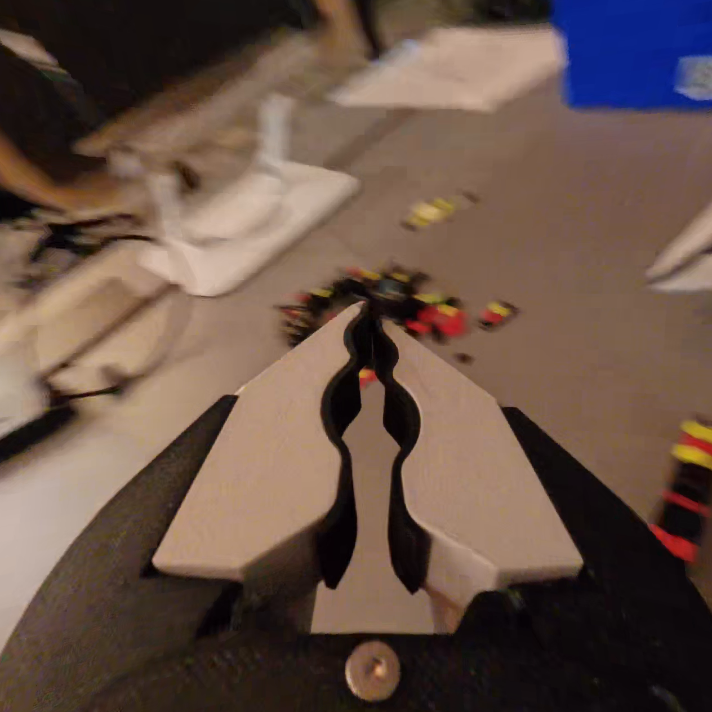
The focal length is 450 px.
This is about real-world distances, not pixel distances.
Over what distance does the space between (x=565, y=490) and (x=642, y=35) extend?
49.3cm

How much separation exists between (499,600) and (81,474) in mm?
371

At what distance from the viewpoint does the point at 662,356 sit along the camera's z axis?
0.261m

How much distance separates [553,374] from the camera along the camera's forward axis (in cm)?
27.7

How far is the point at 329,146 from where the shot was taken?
610mm

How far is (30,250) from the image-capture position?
2.173 metres

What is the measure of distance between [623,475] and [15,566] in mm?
380

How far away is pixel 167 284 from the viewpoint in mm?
499

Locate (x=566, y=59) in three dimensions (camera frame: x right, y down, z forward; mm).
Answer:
(213, -297, 446)

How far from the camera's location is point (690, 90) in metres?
0.401

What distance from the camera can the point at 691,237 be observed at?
0.726 feet

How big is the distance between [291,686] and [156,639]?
2.0 cm

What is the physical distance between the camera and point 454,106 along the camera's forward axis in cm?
57.2

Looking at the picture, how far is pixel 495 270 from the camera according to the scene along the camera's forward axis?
0.356m

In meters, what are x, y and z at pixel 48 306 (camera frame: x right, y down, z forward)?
(-0.352, -0.057, 0.549)

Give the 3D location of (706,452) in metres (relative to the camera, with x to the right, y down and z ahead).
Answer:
(0.170, 0.047, 0.208)
